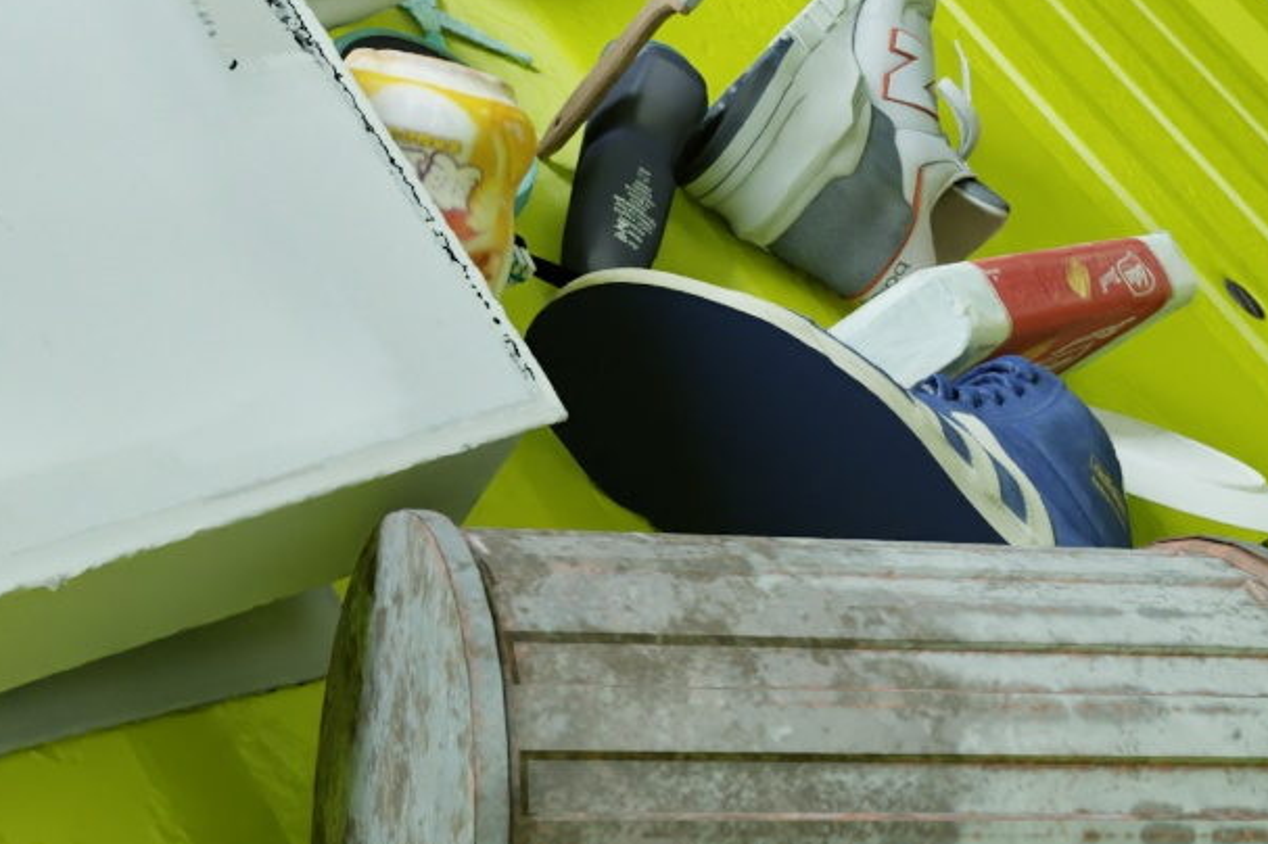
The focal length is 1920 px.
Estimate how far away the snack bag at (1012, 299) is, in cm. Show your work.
Edge pixels: (831, 332), (1196, 276)
Physical span ≈ 14.6 cm
Span in pixels = √((1196 - 831)² + (332 - 276)²) = 369 px
Distance = focal length × physical span / span in pixels = 1920 × 14.6 / 369 = 76.0 cm
